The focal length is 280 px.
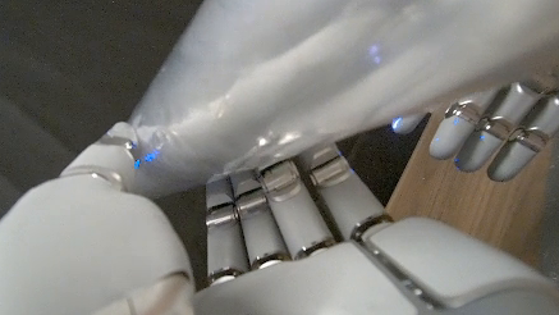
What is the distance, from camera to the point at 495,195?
0.359 metres

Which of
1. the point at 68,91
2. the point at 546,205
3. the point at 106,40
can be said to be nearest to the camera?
the point at 546,205

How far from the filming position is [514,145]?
205mm

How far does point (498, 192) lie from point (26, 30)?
0.734 meters

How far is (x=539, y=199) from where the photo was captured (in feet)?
1.010

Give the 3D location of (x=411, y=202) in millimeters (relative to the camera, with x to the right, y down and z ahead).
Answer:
(206, 70, 502)

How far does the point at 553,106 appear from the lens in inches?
7.76

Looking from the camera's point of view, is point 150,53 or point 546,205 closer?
point 546,205

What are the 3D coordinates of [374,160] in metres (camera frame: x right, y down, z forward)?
(0.189, 0.010, 0.643)

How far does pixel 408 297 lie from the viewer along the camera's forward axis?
6.1cm

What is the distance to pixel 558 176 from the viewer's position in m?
0.311

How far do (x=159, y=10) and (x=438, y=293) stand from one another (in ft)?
2.330

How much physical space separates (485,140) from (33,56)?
0.610 metres

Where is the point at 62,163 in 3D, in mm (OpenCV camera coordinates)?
(-324, 6, 374)

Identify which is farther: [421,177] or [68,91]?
[421,177]

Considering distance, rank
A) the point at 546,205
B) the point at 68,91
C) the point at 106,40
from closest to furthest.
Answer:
the point at 546,205, the point at 68,91, the point at 106,40

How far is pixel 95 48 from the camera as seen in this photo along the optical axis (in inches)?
19.60

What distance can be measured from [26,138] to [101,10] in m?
0.308

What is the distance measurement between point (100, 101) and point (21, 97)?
4.55 inches

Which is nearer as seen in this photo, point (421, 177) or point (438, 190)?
point (438, 190)

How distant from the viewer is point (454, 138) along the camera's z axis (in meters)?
0.200

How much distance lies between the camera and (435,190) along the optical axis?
471 mm

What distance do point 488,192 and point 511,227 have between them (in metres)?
0.072
